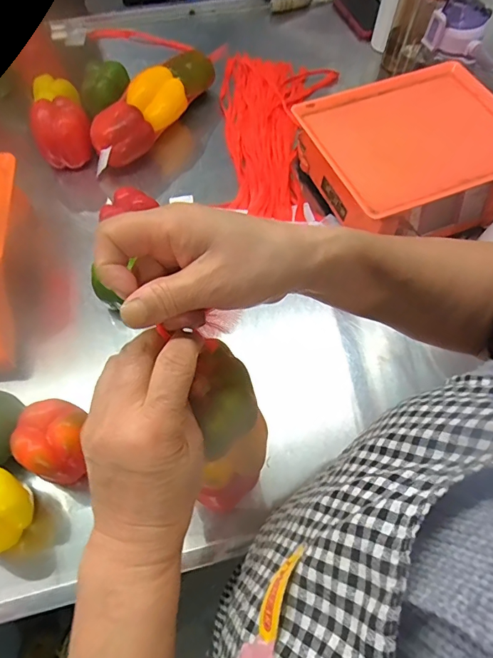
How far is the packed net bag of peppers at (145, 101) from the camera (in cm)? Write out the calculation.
Opposite edges: (200, 52), (99, 154)
Actual size ≈ 25.7 cm
Apparent size = sqrt((200 - 99)^2 + (154 - 52)^2) = 144 px
Focal length ≈ 430 px
Distance = focal length * actual size / apparent size = 430 * 25.7 / 144 = 76.7 cm
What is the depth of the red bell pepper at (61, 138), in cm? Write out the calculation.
Opposite edges: (61, 97), (61, 170)
Actual size ≈ 12.5 cm
Apparent size = 170 - 97 = 73 px
Distance = focal length * actual size / apparent size = 430 * 12.5 / 73 = 73.6 cm
